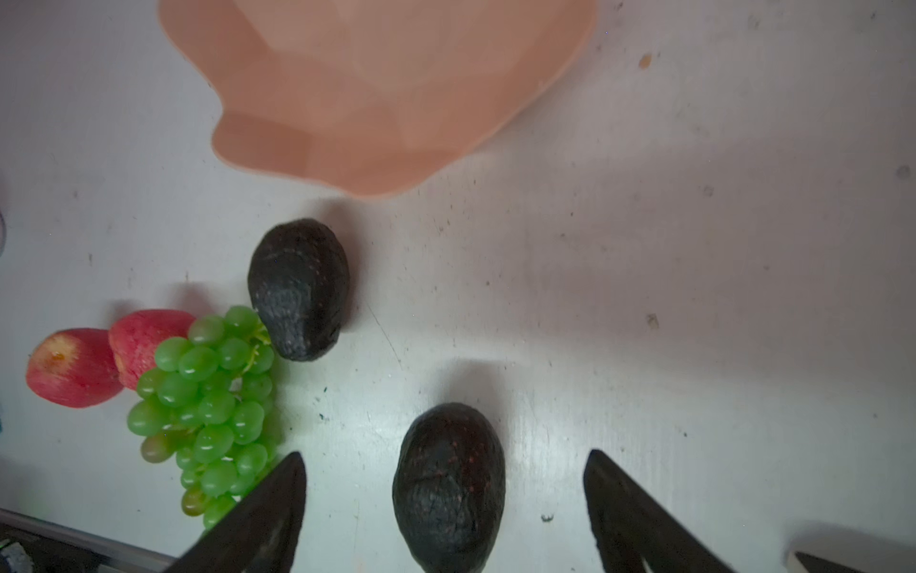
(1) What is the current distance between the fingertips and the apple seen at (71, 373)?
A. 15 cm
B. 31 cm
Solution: B. 31 cm
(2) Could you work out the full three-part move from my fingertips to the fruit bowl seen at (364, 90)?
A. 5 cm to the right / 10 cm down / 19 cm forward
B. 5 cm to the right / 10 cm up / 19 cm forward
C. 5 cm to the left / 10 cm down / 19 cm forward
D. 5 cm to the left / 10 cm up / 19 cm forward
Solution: D. 5 cm to the left / 10 cm up / 19 cm forward
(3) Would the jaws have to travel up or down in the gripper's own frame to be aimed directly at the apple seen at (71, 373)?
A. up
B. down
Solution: B. down
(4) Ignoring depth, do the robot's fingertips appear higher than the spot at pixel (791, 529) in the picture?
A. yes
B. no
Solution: A. yes
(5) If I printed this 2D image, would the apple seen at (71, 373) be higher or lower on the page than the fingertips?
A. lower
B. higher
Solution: B. higher
